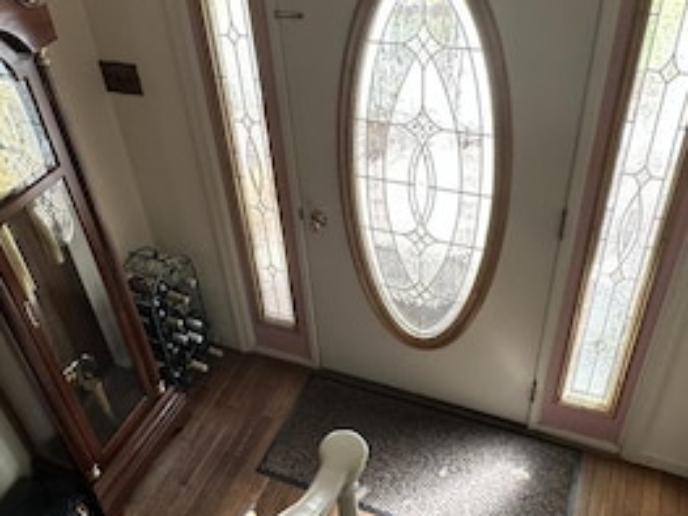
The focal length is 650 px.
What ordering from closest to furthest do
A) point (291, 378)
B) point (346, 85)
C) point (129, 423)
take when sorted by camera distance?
point (346, 85) < point (129, 423) < point (291, 378)

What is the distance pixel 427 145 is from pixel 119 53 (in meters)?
1.11

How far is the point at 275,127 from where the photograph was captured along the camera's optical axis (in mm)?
2149

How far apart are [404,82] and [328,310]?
0.99m

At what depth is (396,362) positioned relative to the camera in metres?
2.60

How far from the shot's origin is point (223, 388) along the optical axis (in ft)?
9.12

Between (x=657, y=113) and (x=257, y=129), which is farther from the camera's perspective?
(x=257, y=129)

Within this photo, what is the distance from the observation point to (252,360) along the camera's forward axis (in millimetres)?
2899

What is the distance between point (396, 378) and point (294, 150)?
1.04 meters

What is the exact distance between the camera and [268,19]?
1.95m

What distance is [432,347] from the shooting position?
2457 mm

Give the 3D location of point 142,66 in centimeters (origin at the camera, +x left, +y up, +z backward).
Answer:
(70, 65, -220)

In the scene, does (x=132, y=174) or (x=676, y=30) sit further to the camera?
(x=132, y=174)

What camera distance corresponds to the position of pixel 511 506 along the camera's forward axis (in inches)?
90.8

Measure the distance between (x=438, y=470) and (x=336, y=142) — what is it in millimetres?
1252

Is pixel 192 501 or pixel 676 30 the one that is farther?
pixel 192 501

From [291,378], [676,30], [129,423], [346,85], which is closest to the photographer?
[676,30]

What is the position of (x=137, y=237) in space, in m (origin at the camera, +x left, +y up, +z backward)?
(0.87, 0.09, -2.66)

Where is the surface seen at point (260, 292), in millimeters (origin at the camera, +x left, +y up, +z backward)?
(362, -143, -2718)

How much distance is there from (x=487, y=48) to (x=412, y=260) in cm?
79

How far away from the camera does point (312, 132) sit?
2111mm

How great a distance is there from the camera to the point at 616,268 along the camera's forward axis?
2.03 metres

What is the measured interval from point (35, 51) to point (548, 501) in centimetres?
216
